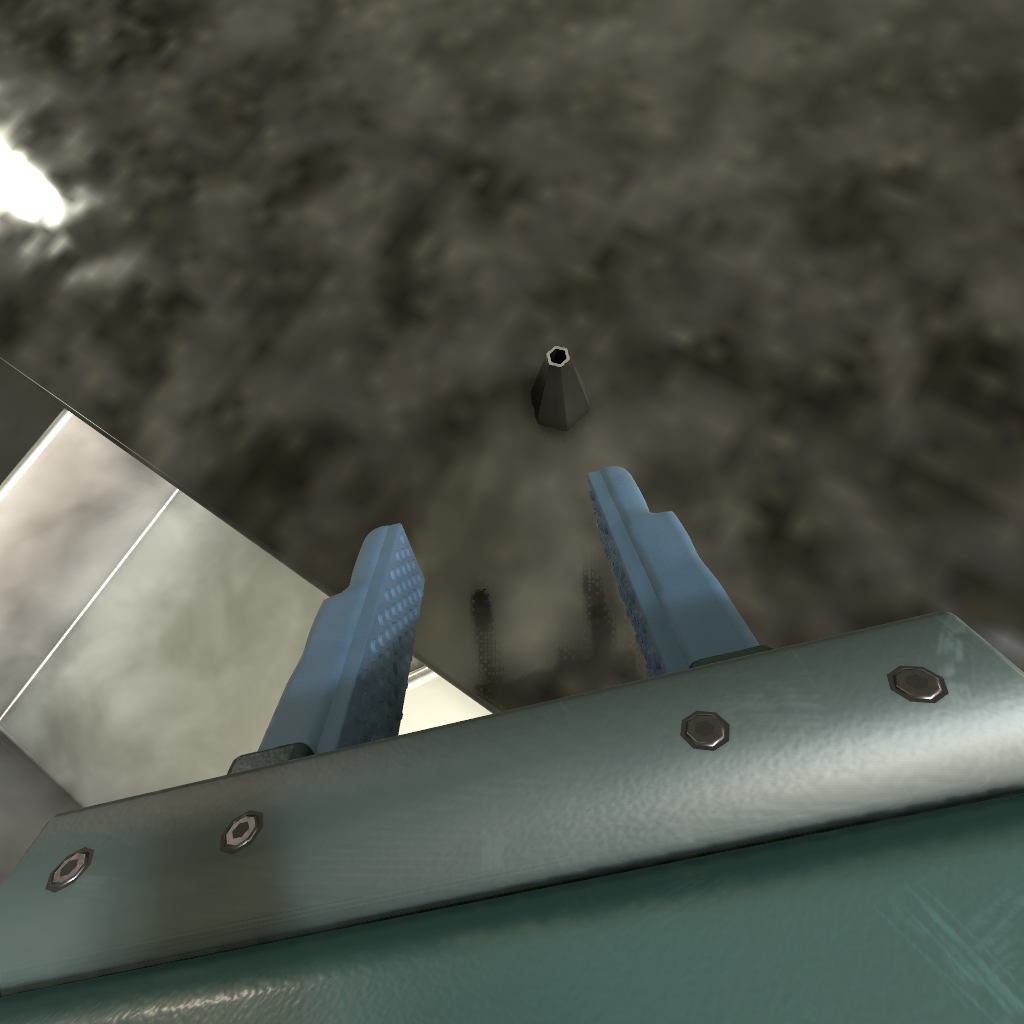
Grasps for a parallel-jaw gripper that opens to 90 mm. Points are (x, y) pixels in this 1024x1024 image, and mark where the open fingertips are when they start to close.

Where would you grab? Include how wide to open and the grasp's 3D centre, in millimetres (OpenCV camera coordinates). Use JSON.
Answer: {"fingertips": [[505, 405], [610, 398]], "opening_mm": 43, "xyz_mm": [19, -45, 228]}

